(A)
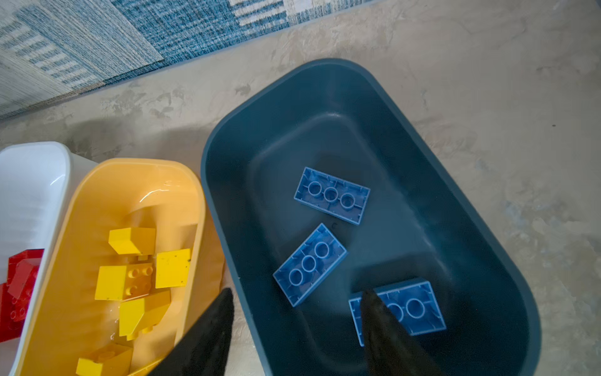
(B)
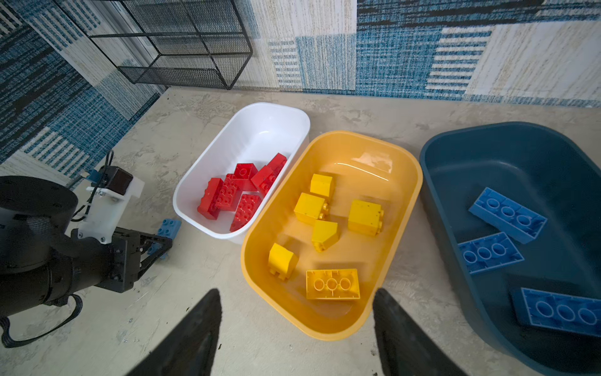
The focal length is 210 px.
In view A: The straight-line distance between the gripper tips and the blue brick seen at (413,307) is 12.1 cm.
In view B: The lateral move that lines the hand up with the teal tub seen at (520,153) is 30.9 cm right.
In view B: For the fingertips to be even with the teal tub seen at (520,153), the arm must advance 21.2 cm.
